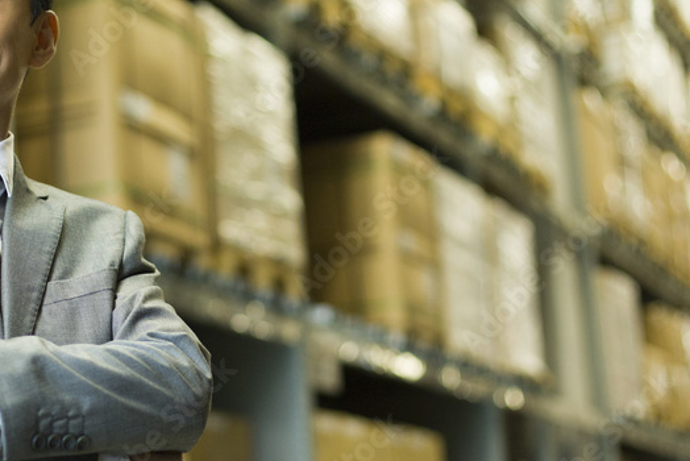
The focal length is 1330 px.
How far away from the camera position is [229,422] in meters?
3.56

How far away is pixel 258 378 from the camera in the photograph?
3752 millimetres

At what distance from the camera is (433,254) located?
4653 millimetres

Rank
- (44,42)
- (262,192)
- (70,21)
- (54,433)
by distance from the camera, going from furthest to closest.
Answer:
(262,192), (70,21), (44,42), (54,433)

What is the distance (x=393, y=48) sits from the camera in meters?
4.58

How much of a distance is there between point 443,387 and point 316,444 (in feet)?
3.06

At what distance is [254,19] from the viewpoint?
12.7 ft

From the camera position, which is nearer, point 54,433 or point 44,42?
point 54,433

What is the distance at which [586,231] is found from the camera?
257 inches

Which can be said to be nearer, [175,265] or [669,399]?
[175,265]

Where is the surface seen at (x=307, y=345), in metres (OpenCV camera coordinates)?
(-0.11, 0.33, 3.77)

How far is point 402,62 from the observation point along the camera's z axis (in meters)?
4.64

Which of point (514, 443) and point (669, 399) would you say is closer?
point (514, 443)

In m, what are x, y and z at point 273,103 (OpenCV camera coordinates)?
(-0.20, -0.36, 3.74)

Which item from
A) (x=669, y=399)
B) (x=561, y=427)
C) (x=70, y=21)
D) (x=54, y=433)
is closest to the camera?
(x=54, y=433)

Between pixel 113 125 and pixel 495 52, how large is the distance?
309cm

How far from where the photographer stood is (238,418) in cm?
370

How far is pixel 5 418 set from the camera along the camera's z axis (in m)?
1.29

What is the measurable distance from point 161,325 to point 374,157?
2.97m

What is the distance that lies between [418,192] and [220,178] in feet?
4.49

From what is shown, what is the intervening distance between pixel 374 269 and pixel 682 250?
4282 millimetres

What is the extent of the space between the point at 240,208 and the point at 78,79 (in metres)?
0.66

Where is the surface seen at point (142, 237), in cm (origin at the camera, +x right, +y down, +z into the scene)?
(-26, 1, 170)
